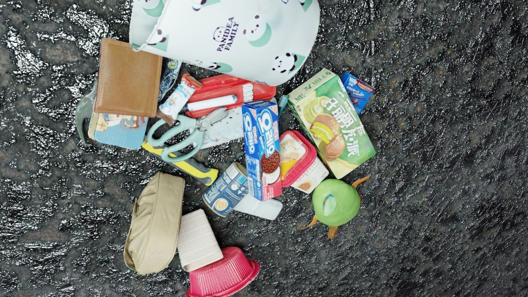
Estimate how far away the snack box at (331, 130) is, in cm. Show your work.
Endpoints: (307, 80), (359, 165)
Physical span ≈ 22.7 cm
Span in the image = √((359 − 307)² + (165 − 80)²) = 100 px
Focal length ≈ 380 px
Distance from the camera = focal length × physical span ÷ span in the image = 380 × 22.7 ÷ 100 = 86.3 cm
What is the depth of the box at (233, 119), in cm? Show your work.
Endpoints: (188, 102), (276, 102)
Physical span ≈ 18.7 cm
Span in the image = 276 − 188 = 88 px
Distance from the camera = focal length × physical span ÷ span in the image = 380 × 18.7 ÷ 88 = 80.8 cm
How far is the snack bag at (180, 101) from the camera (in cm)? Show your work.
Endpoints: (194, 78), (163, 119)
Physical span ≈ 9.8 cm
Span in the image = √((194 − 163)² + (119 − 78)²) = 51 px
Distance from the camera = focal length × physical span ÷ span in the image = 380 × 9.8 ÷ 51 = 73.0 cm
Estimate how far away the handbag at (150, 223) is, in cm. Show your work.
Endpoints: (167, 173), (144, 274)
Physical span ≈ 21.1 cm
Span in the image = √((167 − 144)² + (274 − 173)²) = 104 px
Distance from the camera = focal length × physical span ÷ span in the image = 380 × 21.1 ÷ 104 = 77.1 cm
